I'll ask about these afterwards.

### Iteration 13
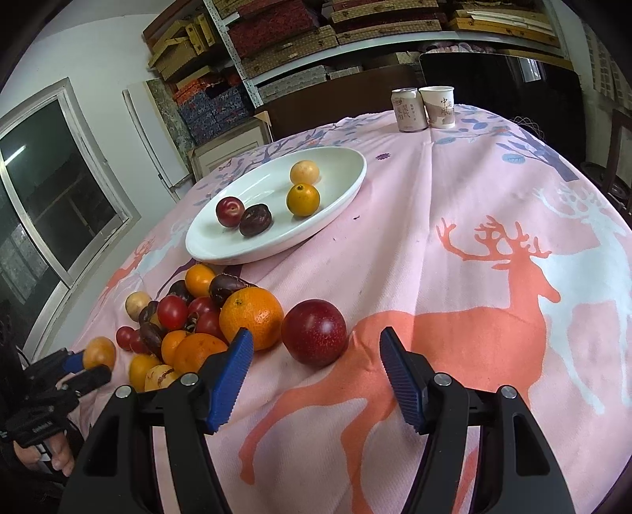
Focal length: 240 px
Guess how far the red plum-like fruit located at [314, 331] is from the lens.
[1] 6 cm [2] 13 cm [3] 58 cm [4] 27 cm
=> [2]
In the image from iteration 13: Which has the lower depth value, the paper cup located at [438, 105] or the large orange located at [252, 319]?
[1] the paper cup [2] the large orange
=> [2]
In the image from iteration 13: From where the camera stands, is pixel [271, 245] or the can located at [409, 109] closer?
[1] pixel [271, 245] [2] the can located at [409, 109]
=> [1]

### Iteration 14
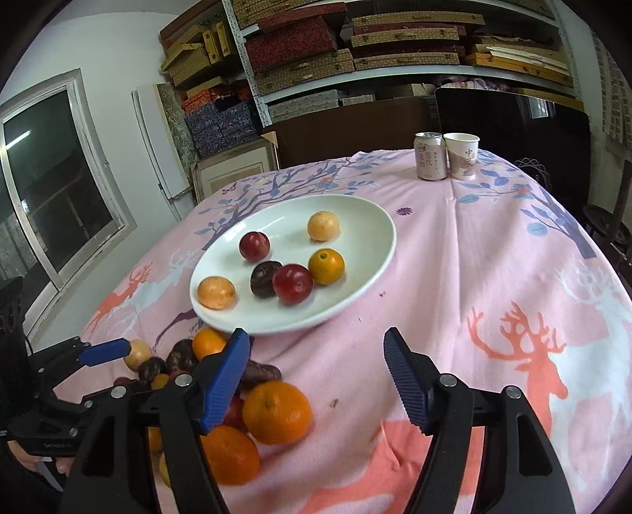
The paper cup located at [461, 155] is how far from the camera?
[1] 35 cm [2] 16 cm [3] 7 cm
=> [1]

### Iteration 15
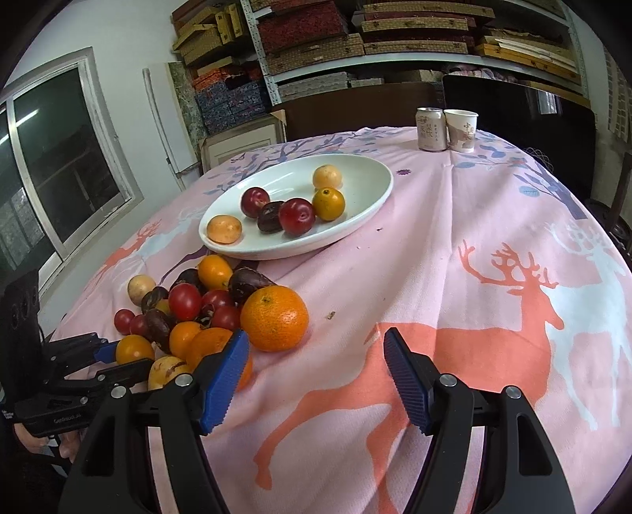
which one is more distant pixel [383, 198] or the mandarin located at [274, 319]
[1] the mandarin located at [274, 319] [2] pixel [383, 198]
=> [2]
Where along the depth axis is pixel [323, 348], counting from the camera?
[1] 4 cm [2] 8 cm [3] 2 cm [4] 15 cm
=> [4]
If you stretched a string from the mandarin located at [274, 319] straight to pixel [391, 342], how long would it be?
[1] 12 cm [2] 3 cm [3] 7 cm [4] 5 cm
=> [3]
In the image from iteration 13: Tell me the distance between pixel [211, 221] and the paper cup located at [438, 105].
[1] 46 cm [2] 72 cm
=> [1]
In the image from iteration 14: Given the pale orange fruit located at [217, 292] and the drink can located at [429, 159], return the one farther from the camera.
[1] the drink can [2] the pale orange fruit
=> [1]

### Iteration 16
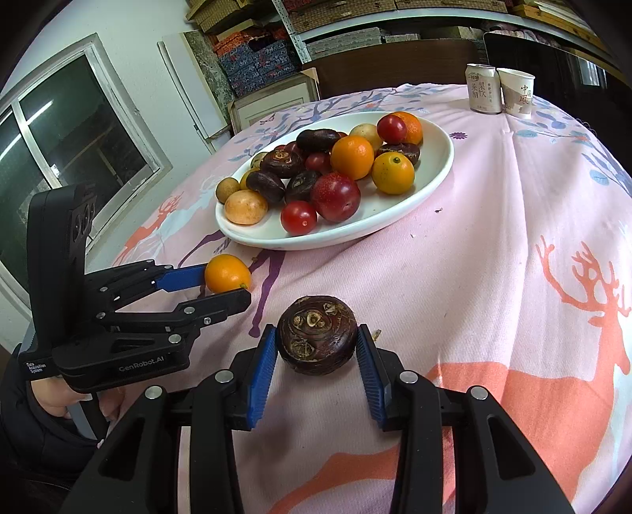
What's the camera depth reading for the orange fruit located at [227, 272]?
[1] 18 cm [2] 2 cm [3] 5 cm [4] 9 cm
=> [1]
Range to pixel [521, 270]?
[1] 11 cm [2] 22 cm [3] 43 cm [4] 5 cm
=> [1]
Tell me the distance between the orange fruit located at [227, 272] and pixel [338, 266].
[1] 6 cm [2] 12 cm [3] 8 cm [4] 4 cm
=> [3]
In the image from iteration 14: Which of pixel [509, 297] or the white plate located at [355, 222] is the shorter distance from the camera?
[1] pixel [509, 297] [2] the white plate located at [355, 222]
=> [1]
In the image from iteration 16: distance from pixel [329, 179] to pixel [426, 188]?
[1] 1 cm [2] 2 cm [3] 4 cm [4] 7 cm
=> [4]
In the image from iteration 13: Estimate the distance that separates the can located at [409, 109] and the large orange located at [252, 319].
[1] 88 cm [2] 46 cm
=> [2]
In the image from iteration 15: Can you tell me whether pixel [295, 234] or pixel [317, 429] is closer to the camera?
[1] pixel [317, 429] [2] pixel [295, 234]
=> [1]
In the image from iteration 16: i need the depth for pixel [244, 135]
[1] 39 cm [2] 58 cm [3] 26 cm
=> [2]
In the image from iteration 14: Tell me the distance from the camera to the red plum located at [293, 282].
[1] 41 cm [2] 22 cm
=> [2]
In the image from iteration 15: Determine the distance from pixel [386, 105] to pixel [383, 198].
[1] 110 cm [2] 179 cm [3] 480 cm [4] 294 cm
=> [1]
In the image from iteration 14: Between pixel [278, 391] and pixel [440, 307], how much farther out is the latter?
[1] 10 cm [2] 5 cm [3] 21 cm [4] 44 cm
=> [2]
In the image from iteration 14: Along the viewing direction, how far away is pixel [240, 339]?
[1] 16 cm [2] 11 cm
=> [2]
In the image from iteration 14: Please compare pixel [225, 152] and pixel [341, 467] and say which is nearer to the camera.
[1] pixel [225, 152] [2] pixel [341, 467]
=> [2]
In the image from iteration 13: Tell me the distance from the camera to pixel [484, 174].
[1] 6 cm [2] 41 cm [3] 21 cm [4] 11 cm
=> [3]
